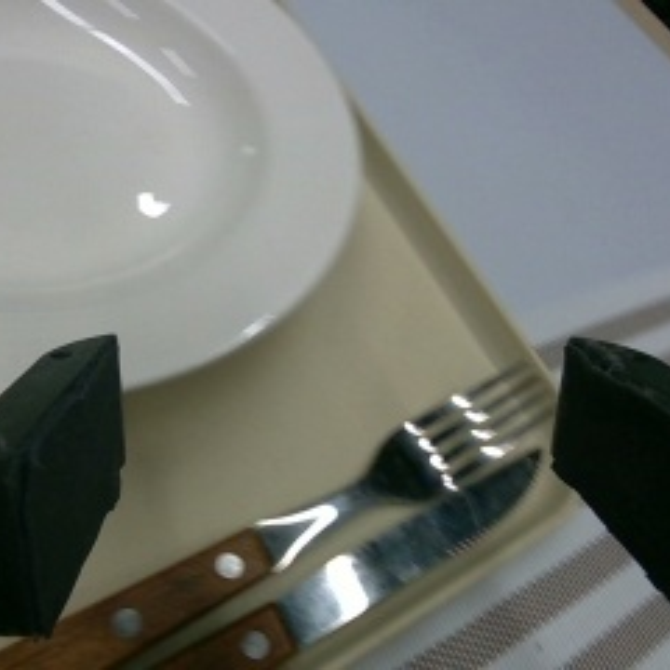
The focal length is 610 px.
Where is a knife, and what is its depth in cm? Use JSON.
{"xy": [367, 573], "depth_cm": 16.2}
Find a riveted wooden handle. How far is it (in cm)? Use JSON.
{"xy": [104, 635], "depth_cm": 13.5}
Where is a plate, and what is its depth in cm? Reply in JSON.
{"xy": [9, 177], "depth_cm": 20.0}
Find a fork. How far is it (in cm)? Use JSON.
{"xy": [442, 450], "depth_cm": 19.3}
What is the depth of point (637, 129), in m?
0.35
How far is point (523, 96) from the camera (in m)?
0.33
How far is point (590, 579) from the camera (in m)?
0.19
